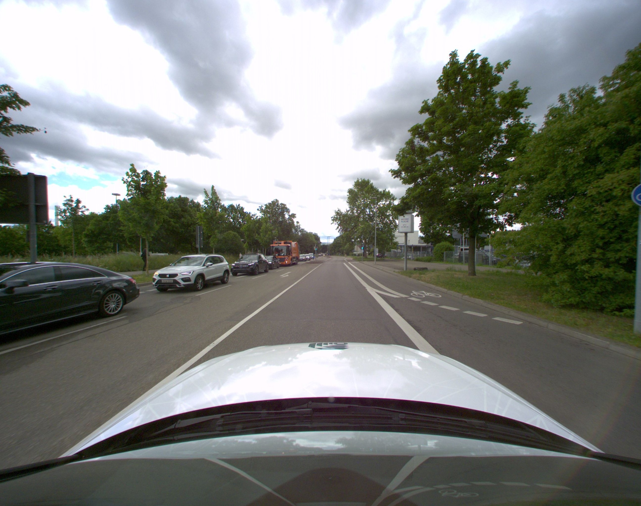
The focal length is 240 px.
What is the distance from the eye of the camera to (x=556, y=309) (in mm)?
5343

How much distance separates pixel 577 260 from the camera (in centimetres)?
523

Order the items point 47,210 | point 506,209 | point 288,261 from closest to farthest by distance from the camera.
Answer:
point 506,209, point 47,210, point 288,261

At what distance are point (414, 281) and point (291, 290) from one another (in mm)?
6388

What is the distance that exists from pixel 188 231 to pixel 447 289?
108ft

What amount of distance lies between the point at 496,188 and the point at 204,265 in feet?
40.7

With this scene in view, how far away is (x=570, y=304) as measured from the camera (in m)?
5.87

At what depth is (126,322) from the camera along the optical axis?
5.44 meters

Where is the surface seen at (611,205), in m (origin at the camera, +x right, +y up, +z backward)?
(5.40, 0.85, -4.51)

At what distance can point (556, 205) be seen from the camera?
6.55m

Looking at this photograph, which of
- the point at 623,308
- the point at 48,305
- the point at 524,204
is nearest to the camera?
the point at 623,308

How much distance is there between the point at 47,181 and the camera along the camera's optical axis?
8.86 m

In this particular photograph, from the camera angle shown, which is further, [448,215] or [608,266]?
[448,215]

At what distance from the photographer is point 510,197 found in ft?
26.8

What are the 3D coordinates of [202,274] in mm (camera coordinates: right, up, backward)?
(-5482, -1021, -10753)

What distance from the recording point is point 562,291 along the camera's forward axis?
18.9ft

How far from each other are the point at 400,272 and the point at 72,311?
1483 cm

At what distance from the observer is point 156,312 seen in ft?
20.7

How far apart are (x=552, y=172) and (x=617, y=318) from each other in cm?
332

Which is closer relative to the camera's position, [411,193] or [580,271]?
[580,271]

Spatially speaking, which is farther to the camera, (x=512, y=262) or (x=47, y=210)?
(x=47, y=210)

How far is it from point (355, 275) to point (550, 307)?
36.4 ft

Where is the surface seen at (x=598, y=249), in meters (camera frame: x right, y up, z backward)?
(5.45, 0.05, -4.78)
